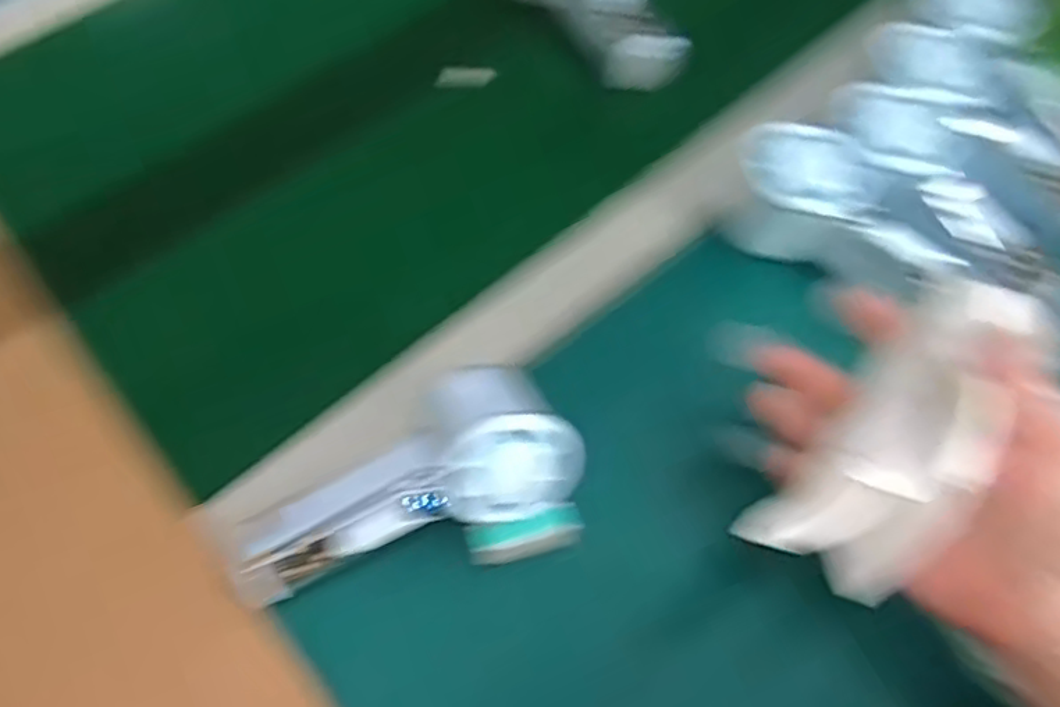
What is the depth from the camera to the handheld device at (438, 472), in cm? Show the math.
Edges: (218, 542), (583, 474)
Actual size across the line of sight ≈ 17.4 cm
Size in the image = √((583 - 218)² + (542 - 474)²) = 371 px
Focal length ≈ 800 px
Depth = focal length × actual size / size in the image = 800 × 17.4 / 371 = 37.5 cm
